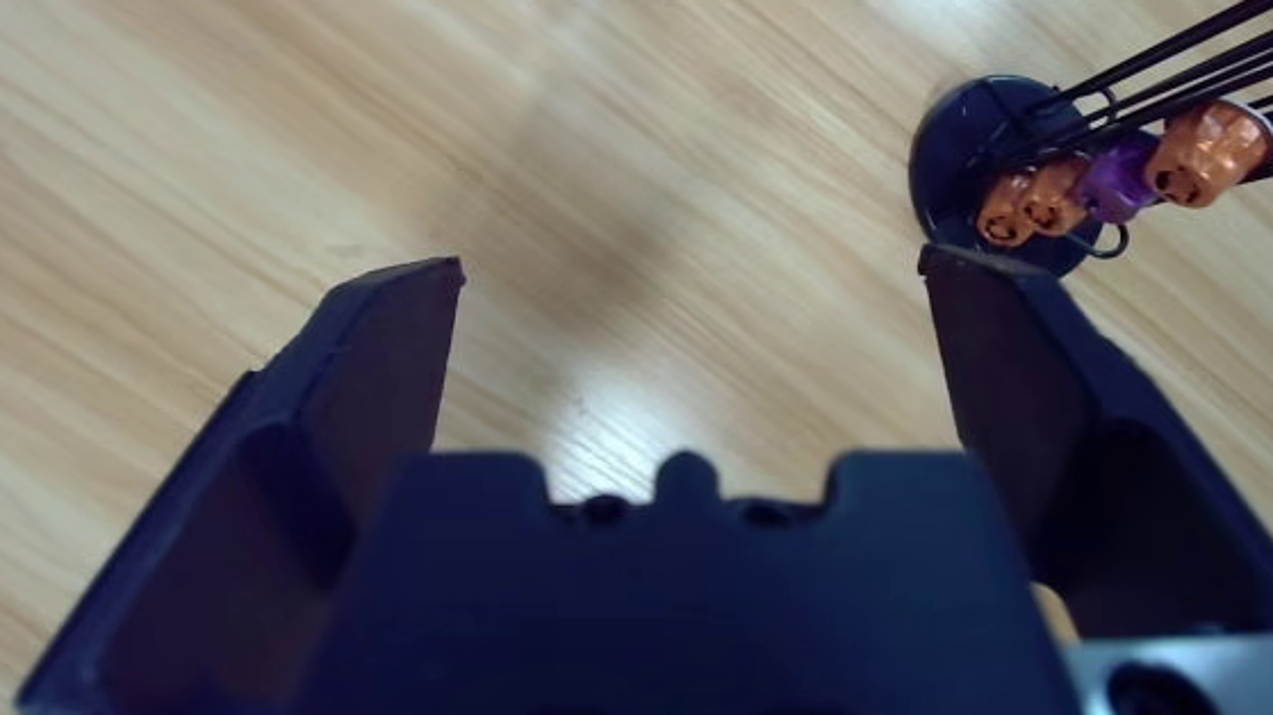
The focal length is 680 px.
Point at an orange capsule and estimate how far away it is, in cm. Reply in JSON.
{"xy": [1219, 142], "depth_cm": 21.2}
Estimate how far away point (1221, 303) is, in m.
0.372
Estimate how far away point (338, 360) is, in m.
0.080
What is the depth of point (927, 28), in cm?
34.8
